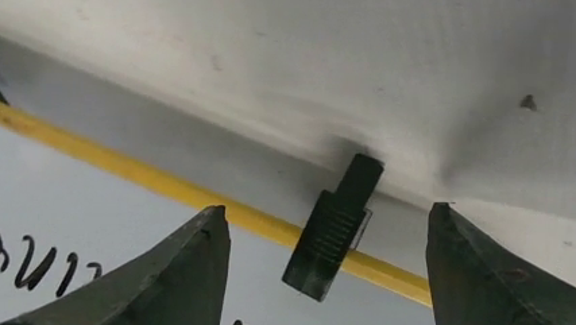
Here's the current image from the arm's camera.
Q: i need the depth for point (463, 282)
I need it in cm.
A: 10.4 centimetres
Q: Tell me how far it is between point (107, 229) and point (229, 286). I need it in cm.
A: 4.5 centimetres
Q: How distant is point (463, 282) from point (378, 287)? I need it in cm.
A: 7.2 centimetres
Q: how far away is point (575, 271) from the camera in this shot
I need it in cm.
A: 17.0 centimetres
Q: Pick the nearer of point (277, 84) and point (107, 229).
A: point (277, 84)
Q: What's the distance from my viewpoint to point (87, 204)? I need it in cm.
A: 19.7 centimetres
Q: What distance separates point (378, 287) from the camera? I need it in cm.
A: 17.4 centimetres
